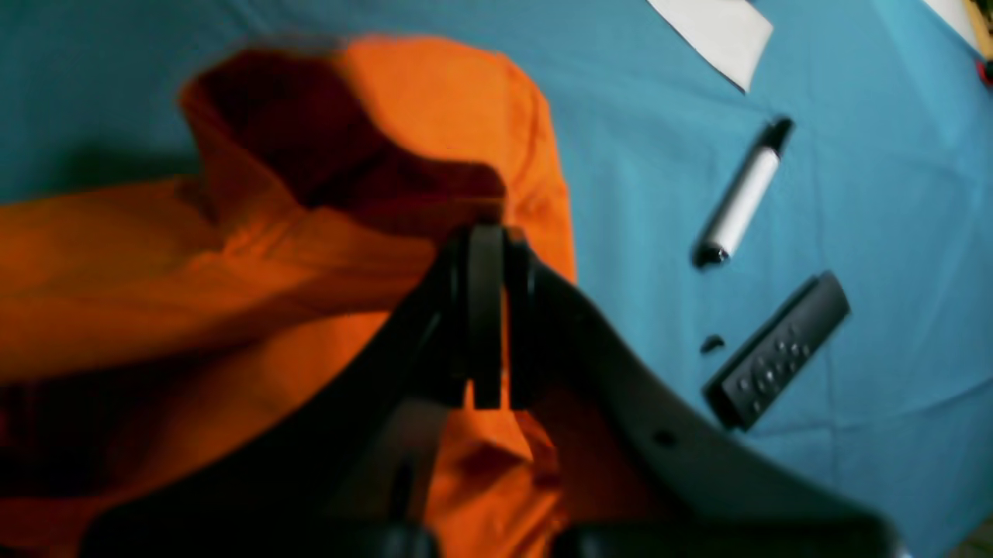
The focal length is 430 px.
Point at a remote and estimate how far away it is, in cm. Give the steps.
Pixel: (760, 369)
Edges: (758, 331), (800, 369)
Size in the image = sqrt((800 - 758)^2 + (369 - 331)^2) = 57 px
Physical size: about 4.1 cm
Depth = focal length * physical size / size in the image = 430 * 4.1 / 57 = 30.9 cm
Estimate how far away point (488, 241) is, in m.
0.10
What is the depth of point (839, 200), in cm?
37.7
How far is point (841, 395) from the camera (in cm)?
34.5
